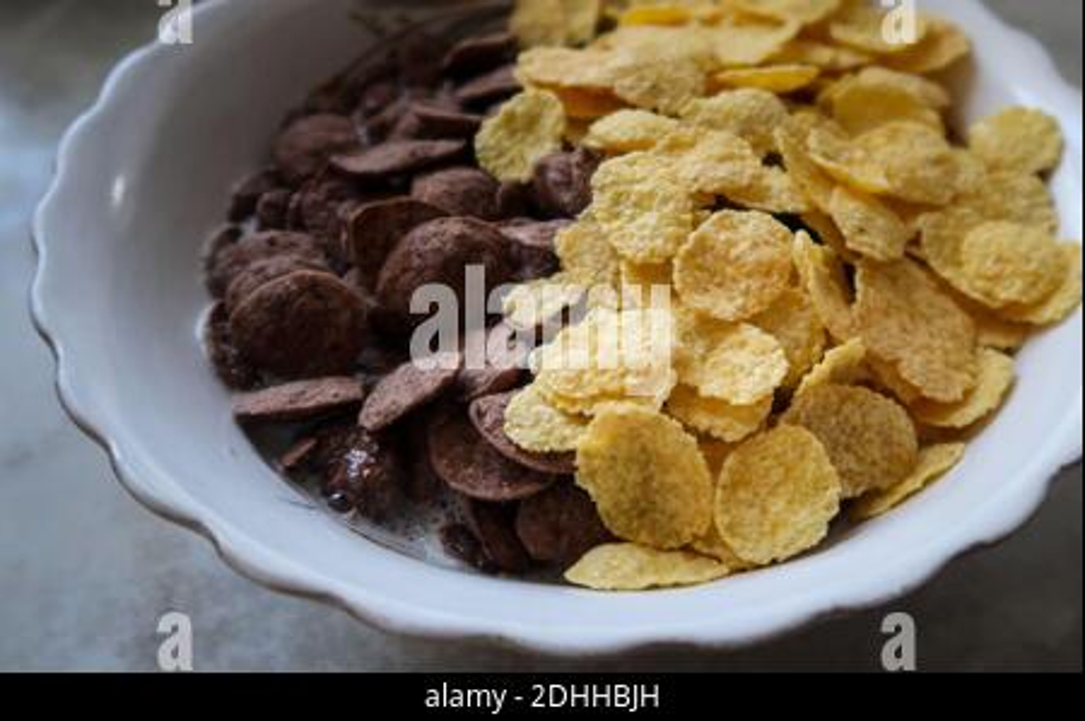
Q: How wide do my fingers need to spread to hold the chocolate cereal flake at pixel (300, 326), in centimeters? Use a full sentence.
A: Edge to edge, the chocolate cereal flake at pixel (300, 326) spans 2.3 centimeters.
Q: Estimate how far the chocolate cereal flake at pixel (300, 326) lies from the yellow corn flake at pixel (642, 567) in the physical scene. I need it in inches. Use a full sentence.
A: The direct distance between the yellow corn flake at pixel (642, 567) and the chocolate cereal flake at pixel (300, 326) works out to 2.9 inches.
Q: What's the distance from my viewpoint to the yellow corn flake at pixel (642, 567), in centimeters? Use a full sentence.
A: The yellow corn flake at pixel (642, 567) lies at roughly 28.3 centimeters from the camera.
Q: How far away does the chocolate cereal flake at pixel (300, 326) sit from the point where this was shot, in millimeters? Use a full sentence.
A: The depth of the chocolate cereal flake at pixel (300, 326) is 310 millimeters.
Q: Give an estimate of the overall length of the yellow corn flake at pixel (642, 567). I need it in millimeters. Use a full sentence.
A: The object referred to as the yellow corn flake at pixel (642, 567) is roughly 26 millimeters long.
